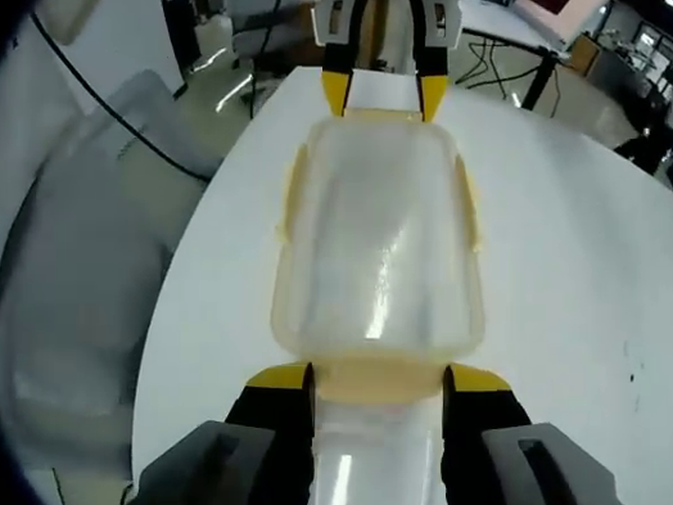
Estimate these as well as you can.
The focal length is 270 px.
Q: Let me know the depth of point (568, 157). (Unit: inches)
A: Looks like 13.0 inches.
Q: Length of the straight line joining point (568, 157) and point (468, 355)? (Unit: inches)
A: I'd say 16.2 inches.
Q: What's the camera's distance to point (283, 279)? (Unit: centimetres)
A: I'd estimate 24.7 centimetres.
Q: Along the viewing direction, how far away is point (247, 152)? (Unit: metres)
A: Around 0.338 metres.
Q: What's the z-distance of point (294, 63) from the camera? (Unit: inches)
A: 56.7 inches from the camera.
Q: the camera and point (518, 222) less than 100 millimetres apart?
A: No.
